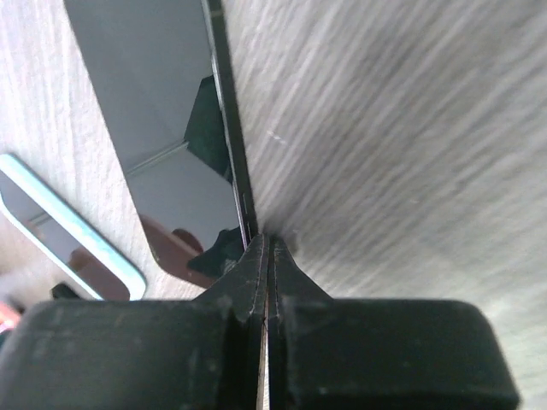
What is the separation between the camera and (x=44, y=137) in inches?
7.86

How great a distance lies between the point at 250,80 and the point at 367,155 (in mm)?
44

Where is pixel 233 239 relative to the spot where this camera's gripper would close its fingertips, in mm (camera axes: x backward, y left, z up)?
(-7, 16, 2)

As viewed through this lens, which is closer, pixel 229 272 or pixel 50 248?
pixel 229 272

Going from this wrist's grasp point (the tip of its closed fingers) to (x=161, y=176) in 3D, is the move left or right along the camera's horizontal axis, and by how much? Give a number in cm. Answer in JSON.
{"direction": "left", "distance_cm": 5.1}

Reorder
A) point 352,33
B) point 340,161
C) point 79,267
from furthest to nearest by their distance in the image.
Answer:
point 79,267 → point 340,161 → point 352,33

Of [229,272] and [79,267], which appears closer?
[229,272]

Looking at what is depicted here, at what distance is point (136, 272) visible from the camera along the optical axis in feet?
0.774

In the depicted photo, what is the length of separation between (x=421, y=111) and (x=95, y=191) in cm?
19.0

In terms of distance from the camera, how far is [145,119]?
0.468ft

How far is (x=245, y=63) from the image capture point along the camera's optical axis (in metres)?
0.106

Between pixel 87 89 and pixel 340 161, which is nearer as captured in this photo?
pixel 340 161

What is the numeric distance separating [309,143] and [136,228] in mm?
138

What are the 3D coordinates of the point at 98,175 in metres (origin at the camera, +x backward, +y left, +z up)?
(-0.191, 0.101, 0.017)

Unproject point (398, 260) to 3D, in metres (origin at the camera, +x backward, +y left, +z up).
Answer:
(-0.118, -0.044, -0.020)

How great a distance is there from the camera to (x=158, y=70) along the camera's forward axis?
0.124 metres

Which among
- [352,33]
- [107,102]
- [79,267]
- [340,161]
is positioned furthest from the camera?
[79,267]

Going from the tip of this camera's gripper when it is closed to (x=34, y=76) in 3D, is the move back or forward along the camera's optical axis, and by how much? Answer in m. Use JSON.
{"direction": "forward", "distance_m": 0.021}

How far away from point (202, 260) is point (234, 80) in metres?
0.104

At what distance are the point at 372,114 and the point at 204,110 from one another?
0.061 meters

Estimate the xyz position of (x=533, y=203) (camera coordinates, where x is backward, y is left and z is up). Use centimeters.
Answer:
(-8.7, -6.8, 0.0)

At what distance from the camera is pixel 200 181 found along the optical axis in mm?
146

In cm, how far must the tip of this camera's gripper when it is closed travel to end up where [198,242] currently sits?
4.4

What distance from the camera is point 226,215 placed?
0.491 ft

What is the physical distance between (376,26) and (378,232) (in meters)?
0.065

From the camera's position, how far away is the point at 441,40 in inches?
3.07

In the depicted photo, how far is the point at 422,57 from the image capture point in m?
0.082
